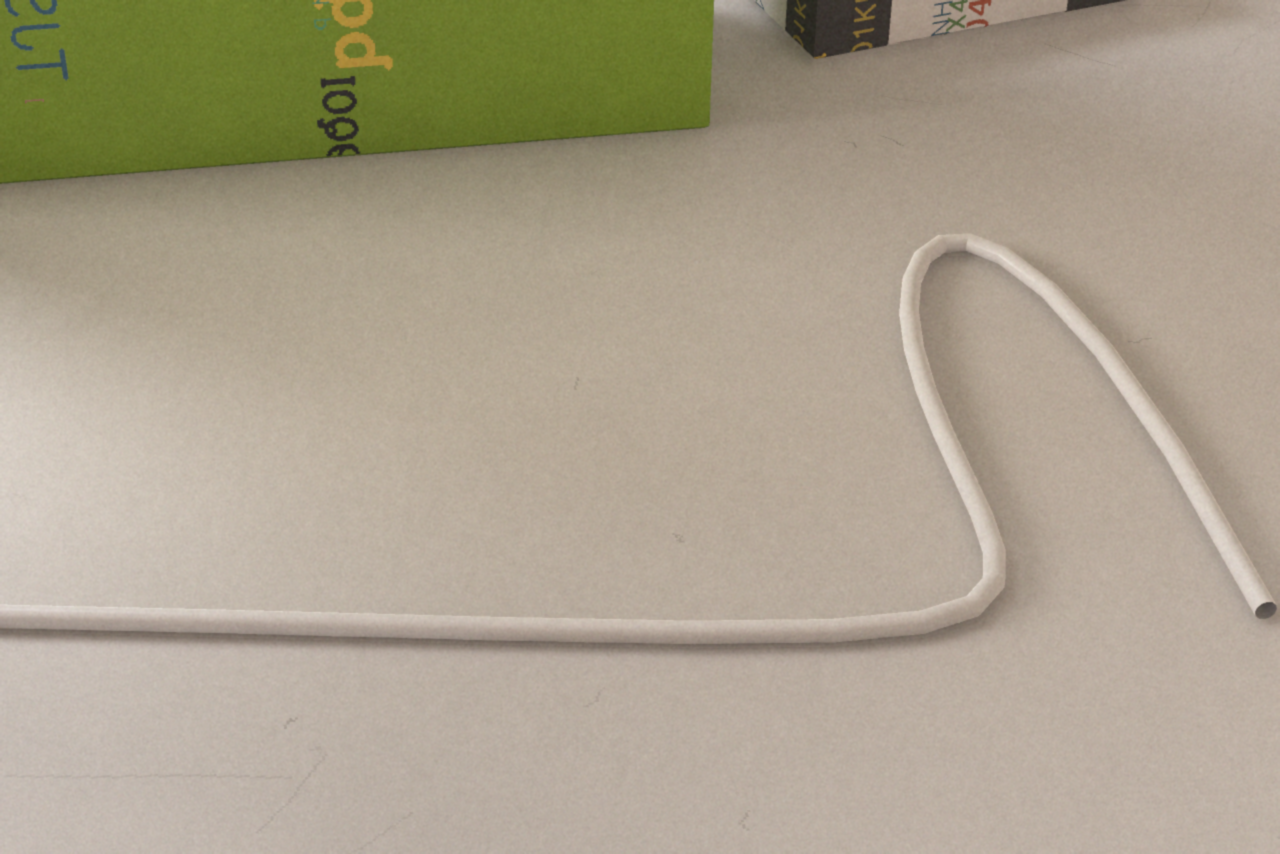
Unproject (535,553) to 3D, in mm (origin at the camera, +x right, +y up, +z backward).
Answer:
(-15, -19, -330)

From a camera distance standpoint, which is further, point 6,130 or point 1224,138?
point 1224,138

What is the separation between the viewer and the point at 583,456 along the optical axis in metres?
0.349

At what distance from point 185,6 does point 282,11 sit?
0.017 m

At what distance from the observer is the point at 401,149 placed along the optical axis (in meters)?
0.424

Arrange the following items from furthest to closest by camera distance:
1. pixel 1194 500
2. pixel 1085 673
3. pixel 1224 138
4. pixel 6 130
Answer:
pixel 1224 138, pixel 6 130, pixel 1194 500, pixel 1085 673

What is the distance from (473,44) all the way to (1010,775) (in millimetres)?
184

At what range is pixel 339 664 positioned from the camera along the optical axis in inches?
12.20

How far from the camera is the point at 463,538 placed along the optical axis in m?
0.332

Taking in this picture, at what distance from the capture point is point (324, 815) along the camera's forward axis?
287 mm

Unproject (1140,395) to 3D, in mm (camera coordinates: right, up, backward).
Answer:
(80, 5, -359)

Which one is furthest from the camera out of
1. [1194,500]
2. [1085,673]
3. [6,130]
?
[6,130]

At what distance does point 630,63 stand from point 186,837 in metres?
0.191

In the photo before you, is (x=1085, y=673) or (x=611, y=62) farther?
(x=611, y=62)

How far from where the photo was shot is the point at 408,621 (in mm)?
313

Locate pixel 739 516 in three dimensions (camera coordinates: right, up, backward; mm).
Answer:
(15, -13, -338)

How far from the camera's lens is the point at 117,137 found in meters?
0.411

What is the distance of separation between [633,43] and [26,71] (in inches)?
4.33

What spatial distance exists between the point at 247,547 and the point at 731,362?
0.288ft

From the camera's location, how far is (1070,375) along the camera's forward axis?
0.369m

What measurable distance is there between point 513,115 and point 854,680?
0.157 metres

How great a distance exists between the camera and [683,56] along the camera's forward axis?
423 millimetres
